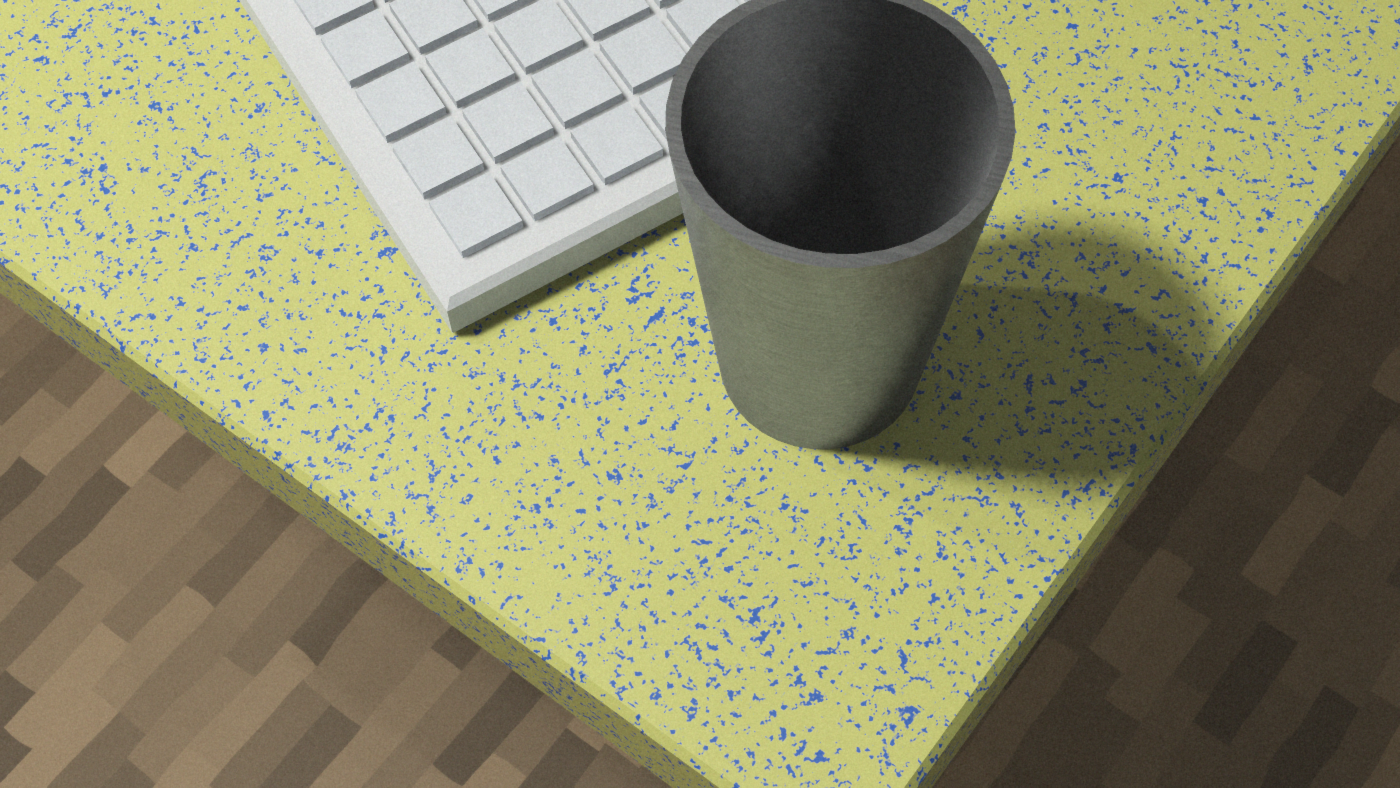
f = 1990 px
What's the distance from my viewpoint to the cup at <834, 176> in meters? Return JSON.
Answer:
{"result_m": 0.439}
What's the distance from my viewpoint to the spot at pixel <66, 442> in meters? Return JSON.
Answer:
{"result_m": 1.215}
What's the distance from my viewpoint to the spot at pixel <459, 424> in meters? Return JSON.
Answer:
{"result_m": 0.456}
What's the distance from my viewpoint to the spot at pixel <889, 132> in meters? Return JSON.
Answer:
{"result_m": 0.422}
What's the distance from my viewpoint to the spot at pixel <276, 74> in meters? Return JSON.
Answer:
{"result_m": 0.503}
